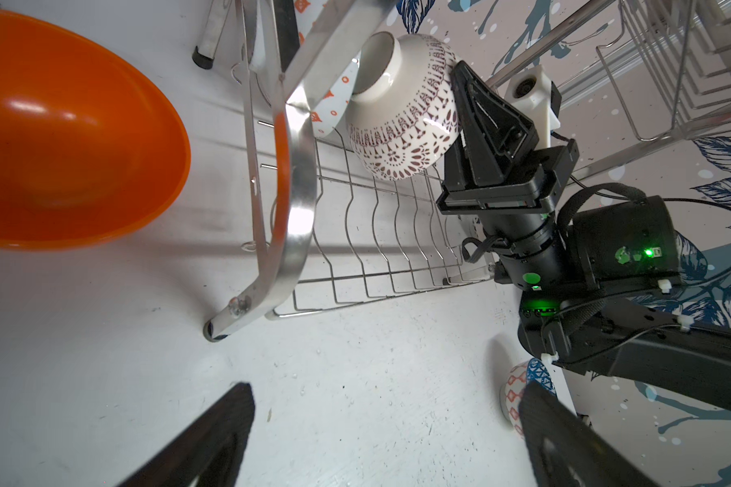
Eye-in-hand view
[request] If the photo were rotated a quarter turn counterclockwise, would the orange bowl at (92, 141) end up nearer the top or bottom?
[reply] bottom
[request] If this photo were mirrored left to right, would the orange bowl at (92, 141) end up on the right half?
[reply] yes
